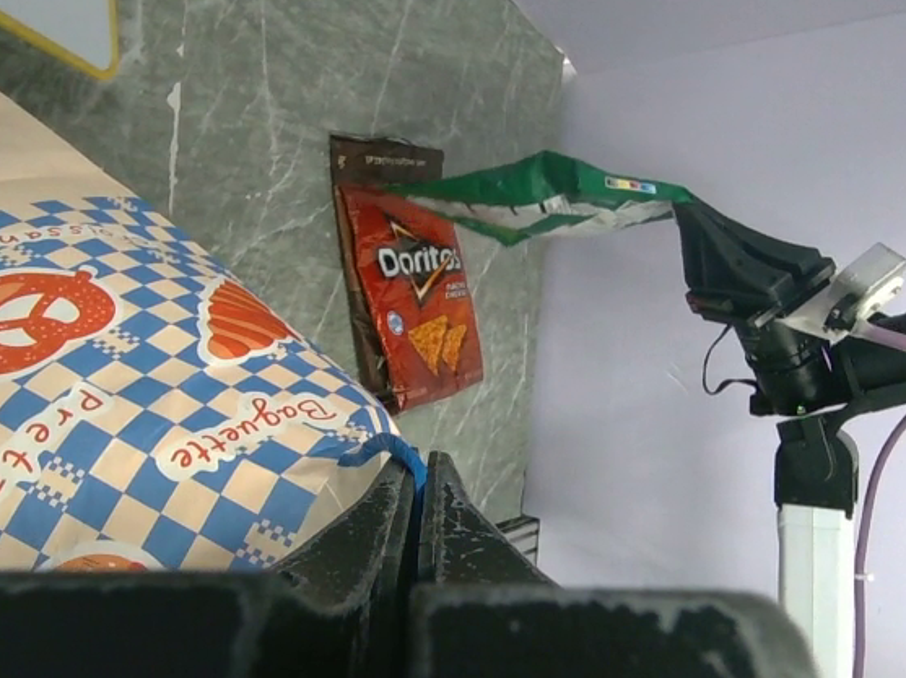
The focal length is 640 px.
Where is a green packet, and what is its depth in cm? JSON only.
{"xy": [548, 192], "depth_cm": 54.8}
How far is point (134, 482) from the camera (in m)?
0.170
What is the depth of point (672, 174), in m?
0.904
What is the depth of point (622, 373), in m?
0.946
